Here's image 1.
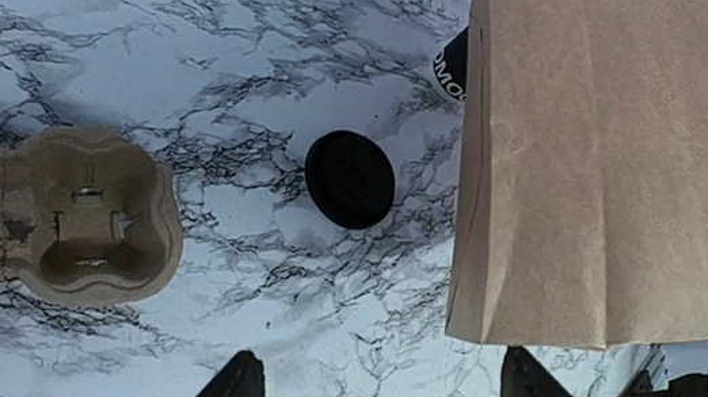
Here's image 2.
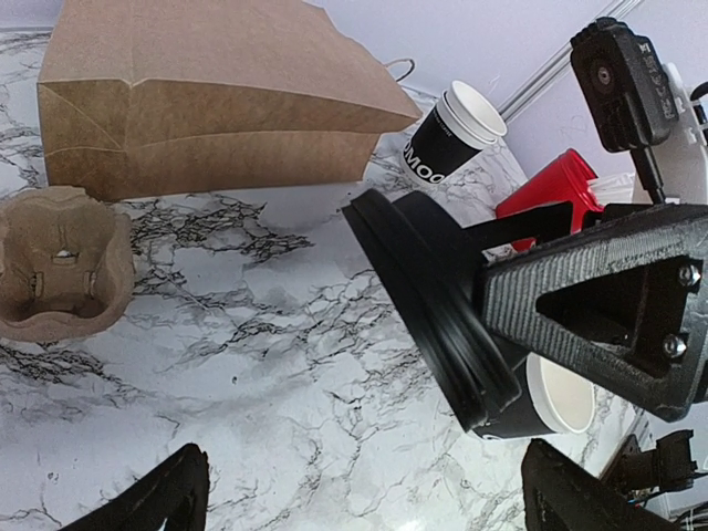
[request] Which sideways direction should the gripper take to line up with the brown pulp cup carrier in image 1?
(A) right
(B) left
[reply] (B)
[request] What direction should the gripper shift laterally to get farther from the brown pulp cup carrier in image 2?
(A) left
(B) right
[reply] (B)
